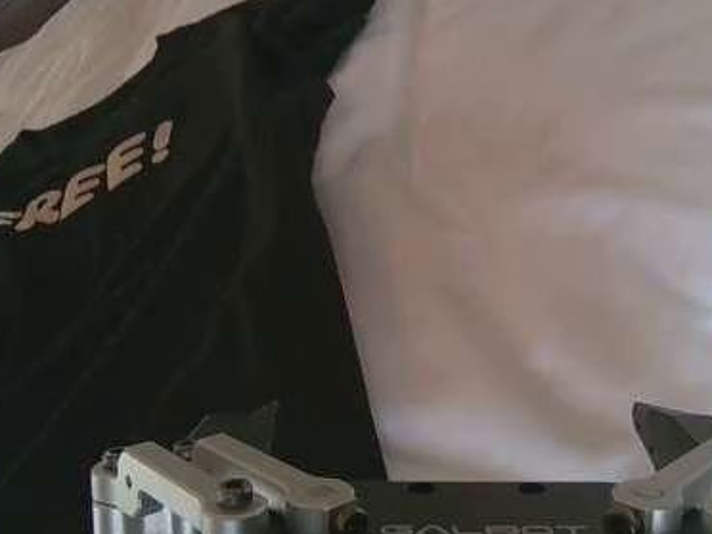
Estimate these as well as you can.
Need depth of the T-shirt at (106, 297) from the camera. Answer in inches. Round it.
That's 17in.
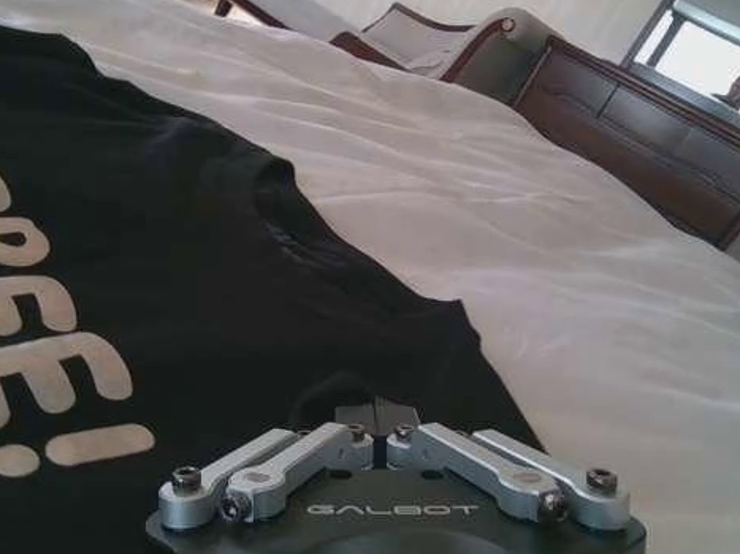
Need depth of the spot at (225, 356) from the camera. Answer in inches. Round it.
That's 10in.
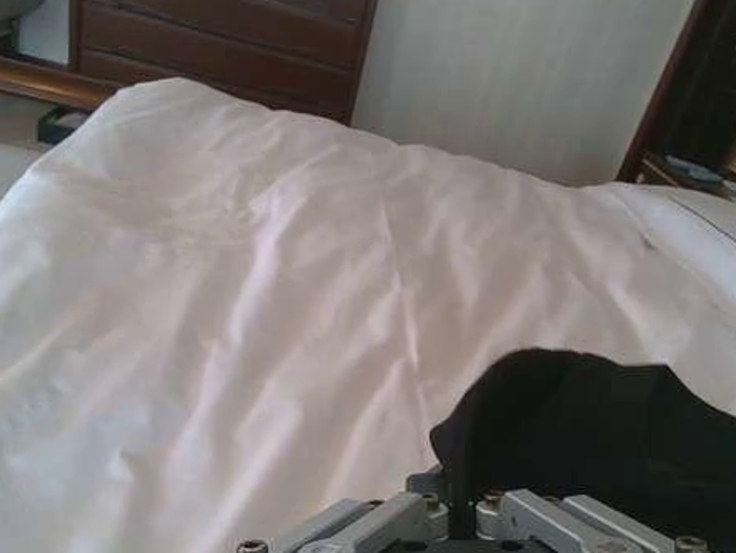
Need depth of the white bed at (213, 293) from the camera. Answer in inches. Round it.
That's 28in.
